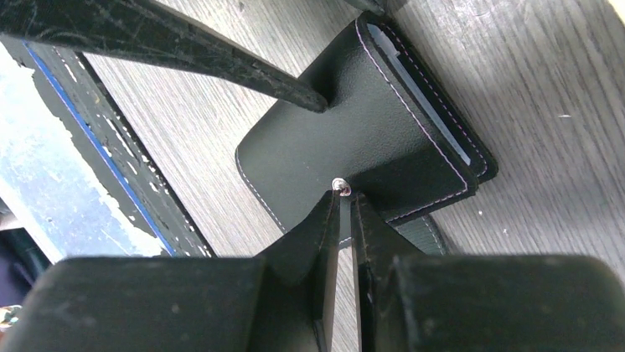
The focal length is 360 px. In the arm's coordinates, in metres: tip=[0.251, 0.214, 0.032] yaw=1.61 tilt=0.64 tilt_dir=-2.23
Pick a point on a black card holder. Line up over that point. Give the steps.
Black card holder: at (335, 142)
Going straight down, the gripper lands at: (370, 172)
Offset right in the picture ≈ -0.004 m
Offset up in the picture ≈ 0.024 m
Picture right, in the arm's axes = (cos(yaw), sin(yaw)) = (cos(1.61), sin(1.61)) = (-0.039, 0.999)
Picture up, in the arm's axes = (-sin(yaw), cos(yaw)) = (-0.999, -0.039)
Move = offset right × picture right + offset up × picture up = -0.004 × (-0.039, 0.999) + 0.024 × (-0.999, -0.039) = (-0.024, -0.005) m
Goal = tip + move = (0.251, 0.214) + (-0.024, -0.005) = (0.227, 0.209) m
Length of the move = √((-0.024)² + (-0.005)²) = 0.025 m
Lined up before the move (within 0.02 m)? 0.025 ≥ 0.02, so no
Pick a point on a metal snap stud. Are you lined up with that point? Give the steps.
Metal snap stud: at (339, 187)
Going straight down, the gripper lands at: (370, 172)
Offset right in the picture ≈ -0.002 m
Offset up in the picture ≈ 0.004 m
Picture right, in the arm's axes = (cos(yaw), sin(yaw)) = (cos(1.61), sin(1.61)) = (-0.039, 0.999)
Picture up, in the arm's axes = (-sin(yaw), cos(yaw)) = (-0.999, -0.039)
Move = offset right × picture right + offset up × picture up = -0.002 × (-0.039, 0.999) + 0.004 × (-0.999, -0.039) = (-0.004, -0.002) m
Goal = tip + move = (0.251, 0.214) + (-0.004, -0.002) = (0.247, 0.212) m
Length of the move = √((-0.004)² + (-0.002)²) = 0.004 m
Lined up (within 0.02 m)? 0.004 < 0.02, so yes
